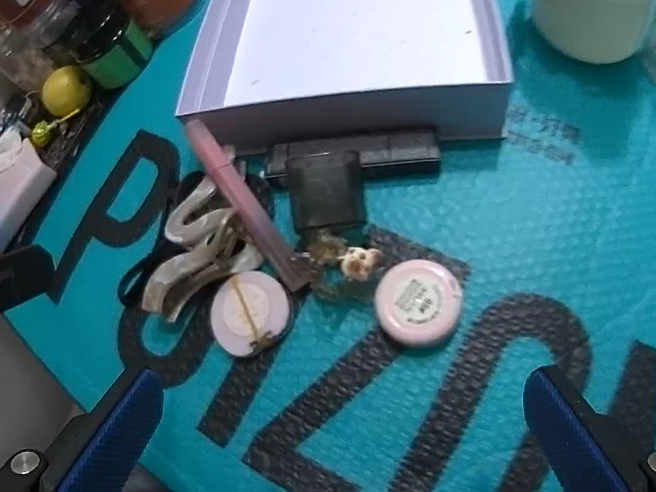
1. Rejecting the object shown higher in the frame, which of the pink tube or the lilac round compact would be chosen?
the lilac round compact
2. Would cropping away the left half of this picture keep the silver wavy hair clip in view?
no
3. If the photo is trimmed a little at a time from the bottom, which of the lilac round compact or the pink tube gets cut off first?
the lilac round compact
